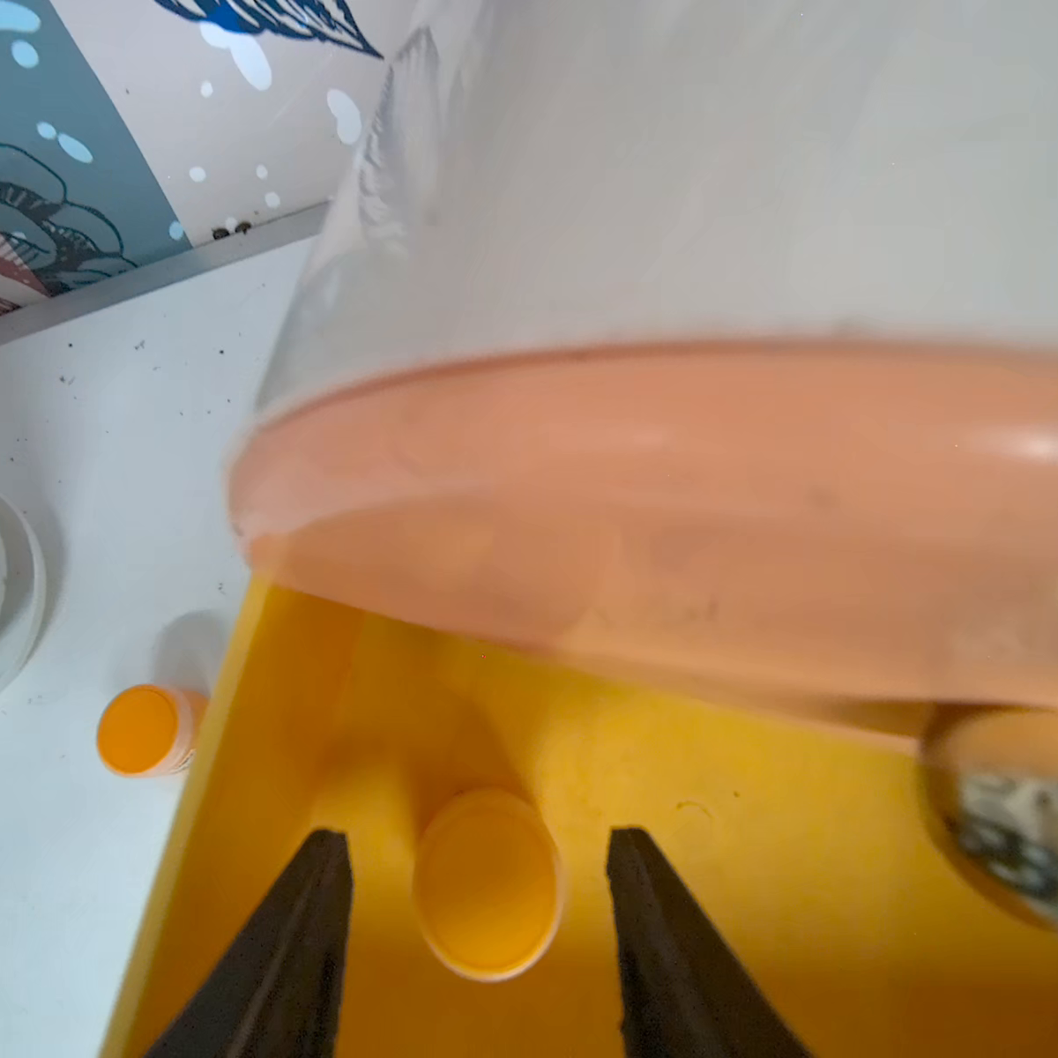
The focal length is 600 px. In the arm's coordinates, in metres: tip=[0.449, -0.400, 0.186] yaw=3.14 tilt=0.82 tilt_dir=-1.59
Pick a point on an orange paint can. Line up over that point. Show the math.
Orange paint can: at (486, 884)
Going straight down, the gripper lands at: (477, 786)
Offset right in the picture ≈ 0.001 m
Offset up in the picture ≈ -0.011 m
Picture right, in the arm's axes = (cos(yaw), sin(yaw)) = (cos(3.14), sin(3.14)) = (-1.000, 0.002)
Picture up, in the arm's axes = (-sin(yaw), cos(yaw)) = (-0.002, -1.000)
Move = offset right * picture right + offset up * picture up = 0.001 * (-1.000, 0.002) + (-0.011) * (-0.002, -1.000) = (-0.001, 0.011) m
New position = tip + move = (0.449, -0.400) + (-0.001, 0.011) = (0.448, -0.389) m
Length of the move = sqrt((-0.001)^2 + 0.011^2) = 0.011 m
Already lined up (within 0.02 m)? 0.011 < 0.02, so yes
